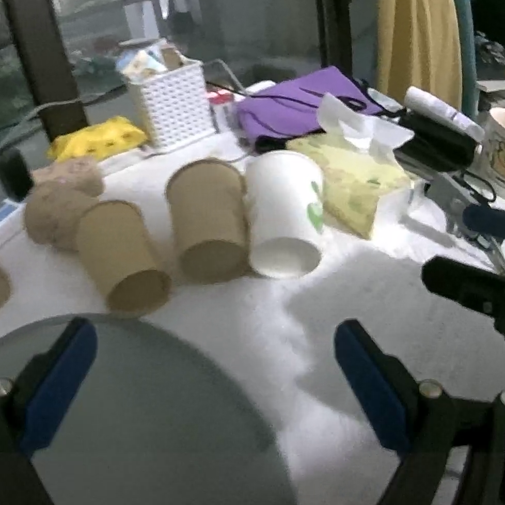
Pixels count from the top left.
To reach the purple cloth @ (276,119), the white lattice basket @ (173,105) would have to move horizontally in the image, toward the right.
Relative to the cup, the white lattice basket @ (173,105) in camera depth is farther.
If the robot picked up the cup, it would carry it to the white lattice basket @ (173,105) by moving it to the left in the frame.
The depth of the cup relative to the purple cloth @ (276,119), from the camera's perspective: closer.
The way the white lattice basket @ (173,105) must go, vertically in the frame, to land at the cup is down.
